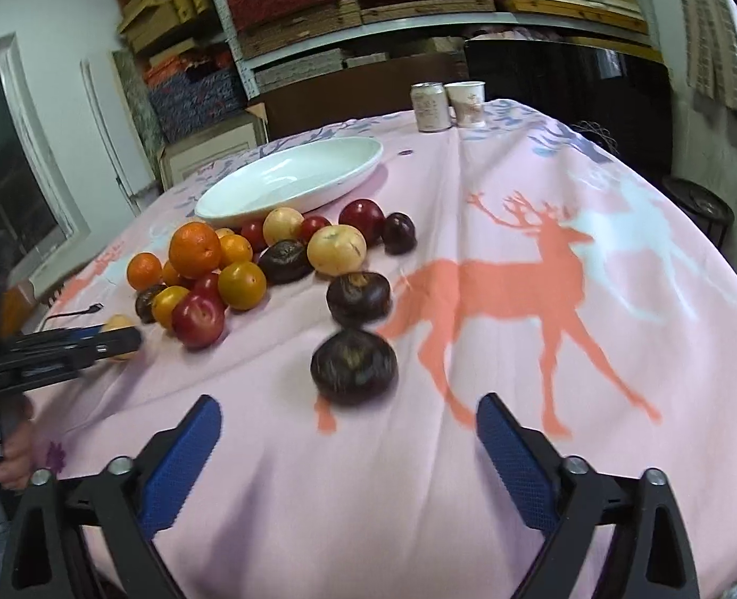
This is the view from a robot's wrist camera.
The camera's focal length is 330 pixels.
Please give distance of the surface at (234, 131) from the surface at (266, 302).

134.9 cm

Has the surface at (266, 302) got more than 9.9 cm of space between it and the camera? Yes or no?

yes

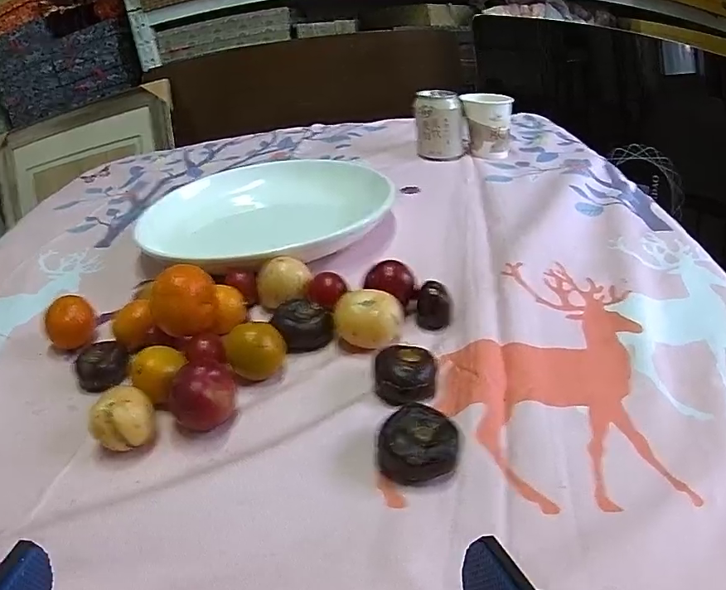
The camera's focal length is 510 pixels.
Please give distance of the surface at (629, 466) from the surface at (632, 79).

134.3 cm

Has the surface at (629, 466) got more than 10 cm of space between it and the camera? Yes or no?

yes

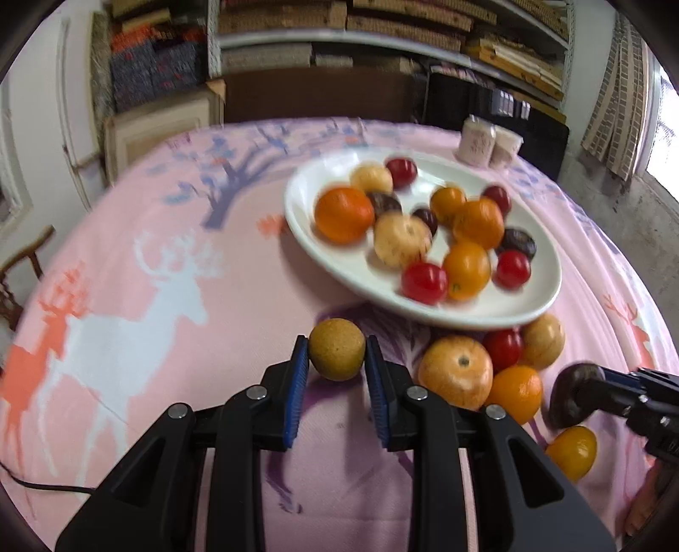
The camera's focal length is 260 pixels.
Please give distance of the surface at (544, 189) from the surface at (439, 242).

38.5 cm

Has the surface at (424, 246) got more than 40 cm of space between it and the camera? Yes or no?

no

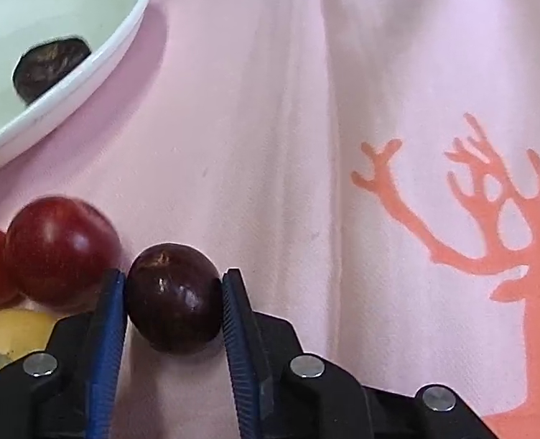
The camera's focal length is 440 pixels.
Please give distance of the surface at (466, 196) from the surface at (26, 247).

14.6 cm

Has the surface at (479, 12) got more than 11 cm of space between it and the camera? Yes or no?

yes

